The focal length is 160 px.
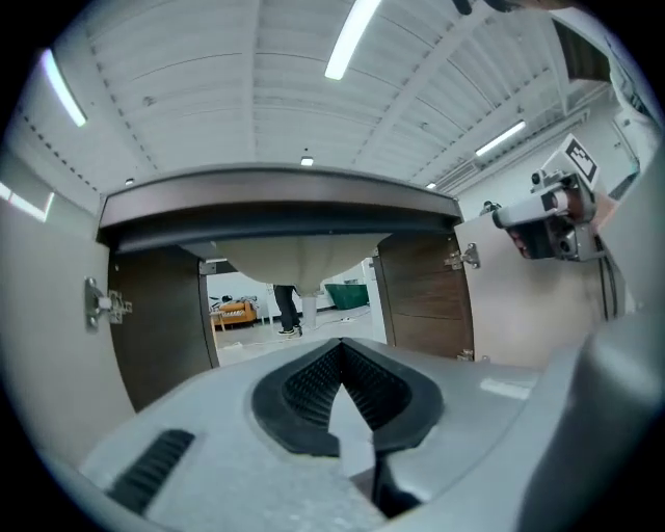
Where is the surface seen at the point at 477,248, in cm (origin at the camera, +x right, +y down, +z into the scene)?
(34.0, -3.5, 30.6)

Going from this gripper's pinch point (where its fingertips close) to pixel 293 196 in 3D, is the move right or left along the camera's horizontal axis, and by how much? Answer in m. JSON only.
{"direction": "left", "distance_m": 0.065}

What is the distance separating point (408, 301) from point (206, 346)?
754mm

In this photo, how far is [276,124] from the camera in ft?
5.703

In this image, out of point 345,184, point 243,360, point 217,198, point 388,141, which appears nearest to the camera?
point 217,198

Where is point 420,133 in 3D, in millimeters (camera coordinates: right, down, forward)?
(1488, -2337, 2146)

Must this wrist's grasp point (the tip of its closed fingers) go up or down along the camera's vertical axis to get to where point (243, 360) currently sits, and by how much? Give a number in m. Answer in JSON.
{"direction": "down", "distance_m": 0.913}

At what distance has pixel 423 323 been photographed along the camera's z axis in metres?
0.507

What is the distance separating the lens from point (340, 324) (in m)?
2.318

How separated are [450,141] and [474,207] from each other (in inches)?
80.45

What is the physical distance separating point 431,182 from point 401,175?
1115 mm

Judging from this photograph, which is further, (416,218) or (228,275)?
(228,275)

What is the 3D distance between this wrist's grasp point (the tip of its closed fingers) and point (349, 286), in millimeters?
3654

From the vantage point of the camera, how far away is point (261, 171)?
181 millimetres

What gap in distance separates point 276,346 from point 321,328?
0.762m

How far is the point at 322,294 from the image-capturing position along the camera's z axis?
13.712 ft

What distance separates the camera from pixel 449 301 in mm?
407

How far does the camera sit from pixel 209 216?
16.4cm

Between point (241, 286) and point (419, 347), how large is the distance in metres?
4.047

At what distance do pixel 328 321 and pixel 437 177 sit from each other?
4476 mm

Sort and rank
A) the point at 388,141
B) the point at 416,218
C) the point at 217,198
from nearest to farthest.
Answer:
the point at 217,198
the point at 416,218
the point at 388,141

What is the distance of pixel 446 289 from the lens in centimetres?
41.7

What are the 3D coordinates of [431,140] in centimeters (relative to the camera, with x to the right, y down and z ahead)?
(181.4, -236.2, 229.2)

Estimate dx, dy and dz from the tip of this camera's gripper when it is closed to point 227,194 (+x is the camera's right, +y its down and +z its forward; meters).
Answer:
(-0.143, -0.137, 0.050)

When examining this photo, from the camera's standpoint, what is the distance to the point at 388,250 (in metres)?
0.673

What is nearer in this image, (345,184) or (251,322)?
(345,184)

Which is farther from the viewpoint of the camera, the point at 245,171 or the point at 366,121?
the point at 366,121
